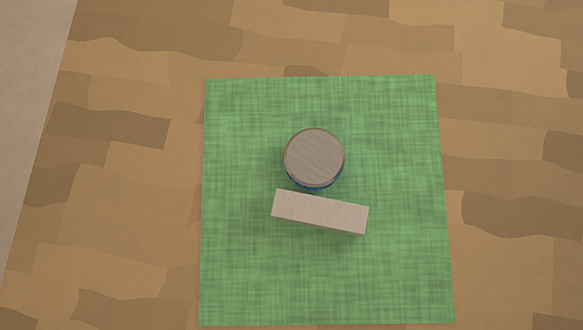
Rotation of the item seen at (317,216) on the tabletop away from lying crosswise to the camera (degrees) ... 12 degrees
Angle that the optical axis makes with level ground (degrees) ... 77 degrees
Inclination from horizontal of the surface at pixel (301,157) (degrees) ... 0 degrees
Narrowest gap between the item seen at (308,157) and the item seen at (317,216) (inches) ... 0.5 in
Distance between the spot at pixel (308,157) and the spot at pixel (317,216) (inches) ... 3.3 in
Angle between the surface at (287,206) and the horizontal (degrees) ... 0 degrees
